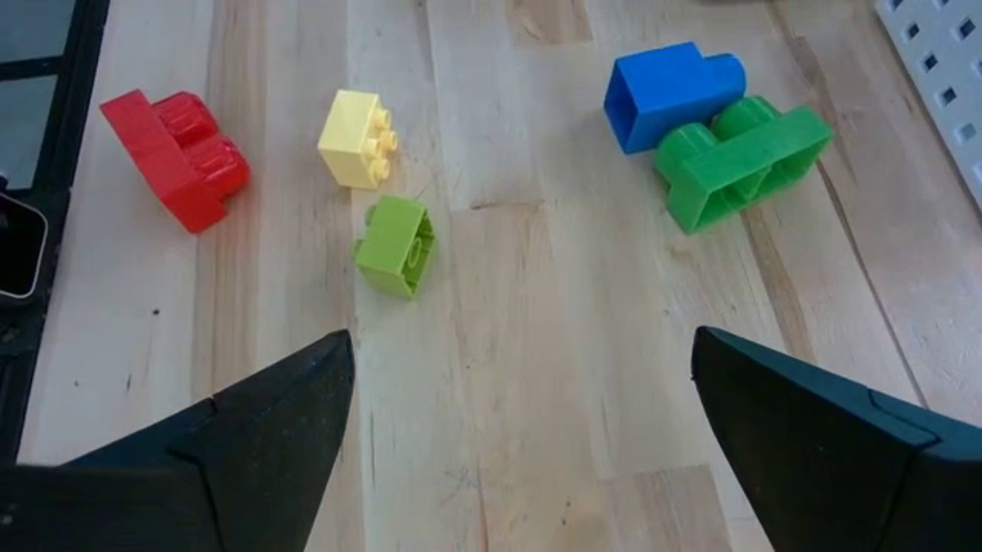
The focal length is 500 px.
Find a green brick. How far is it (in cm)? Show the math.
Pixel: (724, 166)
Edge pixels: (669, 188), (816, 117)
Span in the image = √((816 - 669)² + (188 - 117)²) = 163 px
Physical span ≈ 6.6 cm
Distance from the camera = focal length × physical span / span in the image = 500 × 6.6 / 163 = 20.2 cm
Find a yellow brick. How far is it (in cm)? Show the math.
Pixel: (359, 138)
Edge pixels: (345, 184), (373, 93)
Span in the image = √((373 - 345)² + (184 - 93)²) = 95 px
Physical span ≈ 4.3 cm
Distance from the camera = focal length × physical span / span in the image = 500 × 4.3 / 95 = 22.6 cm
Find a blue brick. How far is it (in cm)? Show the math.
Pixel: (672, 86)
Edge pixels: (655, 50), (689, 122)
Span in the image = √((689 - 655)² + (122 - 50)²) = 80 px
Physical span ≈ 3.6 cm
Distance from the camera = focal length × physical span / span in the image = 500 × 3.6 / 80 = 22.5 cm
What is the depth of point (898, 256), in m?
0.22
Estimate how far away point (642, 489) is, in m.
0.19
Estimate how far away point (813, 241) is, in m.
0.22
